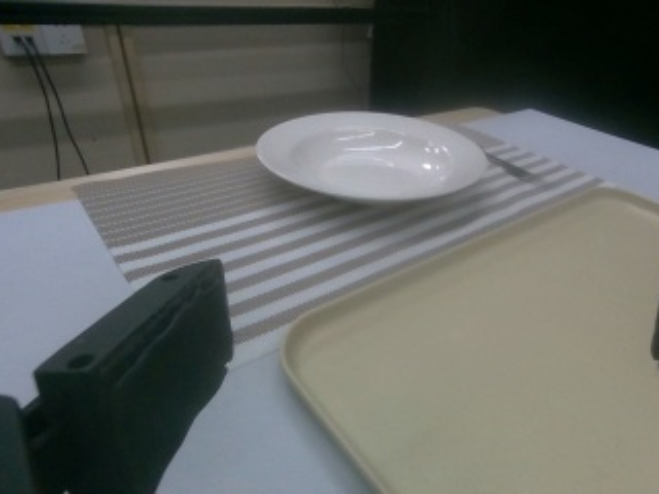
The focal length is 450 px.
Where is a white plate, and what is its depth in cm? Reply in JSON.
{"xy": [371, 155], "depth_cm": 47.3}
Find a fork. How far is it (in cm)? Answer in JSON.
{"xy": [515, 167], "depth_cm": 50.2}
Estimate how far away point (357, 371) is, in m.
0.235
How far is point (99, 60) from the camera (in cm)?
121.6
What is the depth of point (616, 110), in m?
0.970
